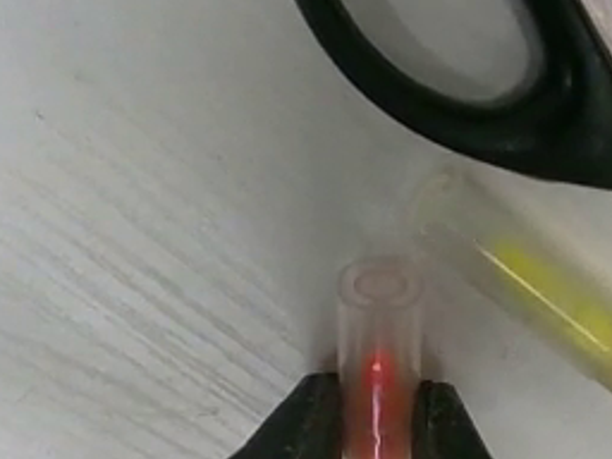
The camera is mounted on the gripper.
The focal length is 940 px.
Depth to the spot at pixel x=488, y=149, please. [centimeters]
around 11.7 cm

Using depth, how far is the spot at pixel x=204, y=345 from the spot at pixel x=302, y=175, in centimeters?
around 3.3 cm

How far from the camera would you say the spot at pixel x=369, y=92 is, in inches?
around 4.6 in

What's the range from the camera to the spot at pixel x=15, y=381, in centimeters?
around 15.0 cm

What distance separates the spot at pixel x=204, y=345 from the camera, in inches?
around 5.7 in

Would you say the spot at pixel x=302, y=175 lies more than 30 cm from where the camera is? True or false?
false

